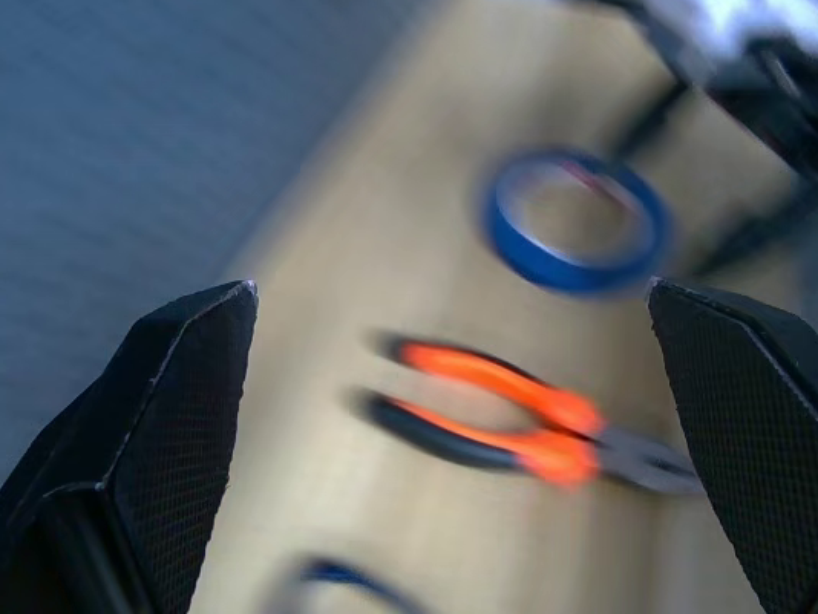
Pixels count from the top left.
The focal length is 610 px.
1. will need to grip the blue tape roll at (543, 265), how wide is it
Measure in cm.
10.7 cm
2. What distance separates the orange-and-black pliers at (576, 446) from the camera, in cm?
26.5 cm
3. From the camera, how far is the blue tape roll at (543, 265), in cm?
33.6 cm
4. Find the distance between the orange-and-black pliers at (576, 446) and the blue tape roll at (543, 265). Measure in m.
0.105 m
